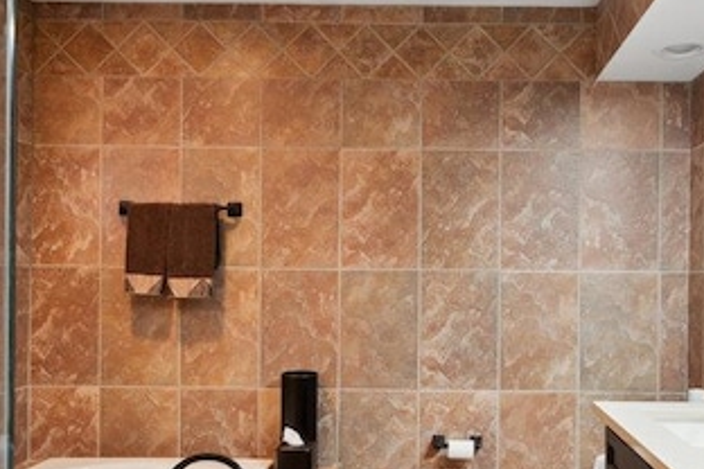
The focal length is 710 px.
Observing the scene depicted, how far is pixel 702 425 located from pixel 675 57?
1.36 m

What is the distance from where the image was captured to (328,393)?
2.93 m

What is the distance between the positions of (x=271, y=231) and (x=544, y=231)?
113 centimetres

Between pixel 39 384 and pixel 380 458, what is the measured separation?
1.45m

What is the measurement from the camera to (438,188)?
2917 mm

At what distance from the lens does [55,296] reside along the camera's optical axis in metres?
3.11

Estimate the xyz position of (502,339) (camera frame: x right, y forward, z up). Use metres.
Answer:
(0.63, 2.86, -0.44)

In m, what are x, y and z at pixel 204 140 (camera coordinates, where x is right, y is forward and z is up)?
(-0.59, 3.05, 0.38)

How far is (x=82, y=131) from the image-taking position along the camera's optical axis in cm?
313

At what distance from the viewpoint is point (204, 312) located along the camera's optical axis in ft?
9.89

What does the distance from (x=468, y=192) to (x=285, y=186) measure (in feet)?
2.47

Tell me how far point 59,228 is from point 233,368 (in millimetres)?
923

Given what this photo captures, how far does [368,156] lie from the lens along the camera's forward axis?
9.70 feet

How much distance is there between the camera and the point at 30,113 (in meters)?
3.15

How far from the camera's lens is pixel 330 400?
2924 mm

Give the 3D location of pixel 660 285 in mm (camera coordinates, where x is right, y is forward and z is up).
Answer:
(1275, 2778, -210)

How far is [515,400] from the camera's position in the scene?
9.29ft

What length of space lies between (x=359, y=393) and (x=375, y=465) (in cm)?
31
